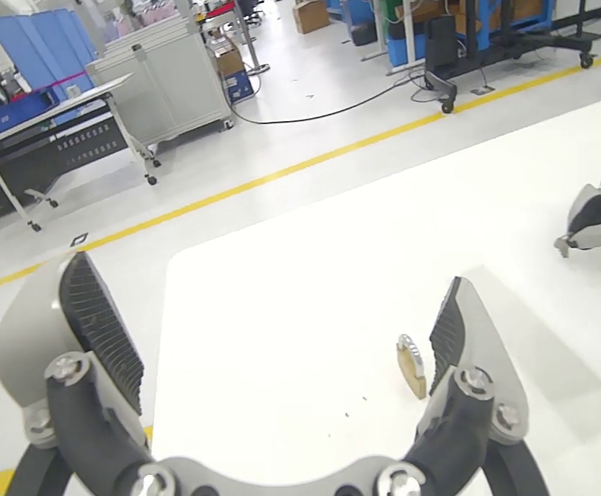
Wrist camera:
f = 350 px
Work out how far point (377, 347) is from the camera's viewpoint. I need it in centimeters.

36.2 cm

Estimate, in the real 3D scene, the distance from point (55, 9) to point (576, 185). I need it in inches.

317.5 in

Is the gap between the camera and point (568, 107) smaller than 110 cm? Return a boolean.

false

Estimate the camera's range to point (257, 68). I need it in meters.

4.359 m

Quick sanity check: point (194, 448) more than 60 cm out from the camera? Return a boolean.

false

